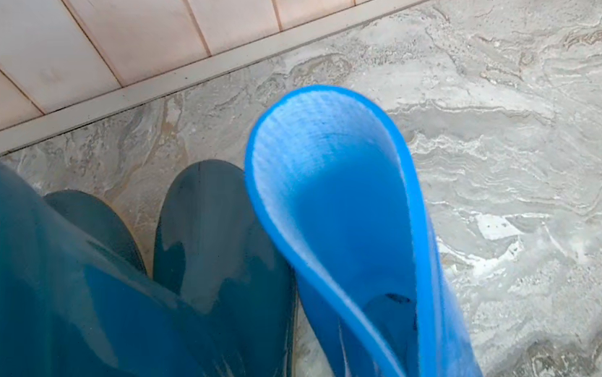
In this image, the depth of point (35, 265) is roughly 0.109 meters.
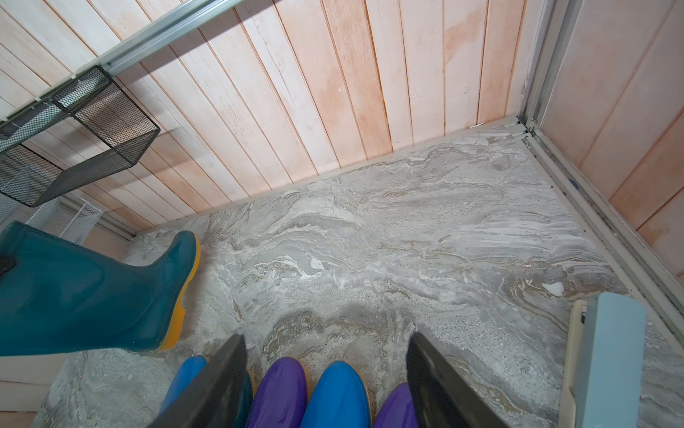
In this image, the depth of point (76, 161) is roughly 0.616 meters.
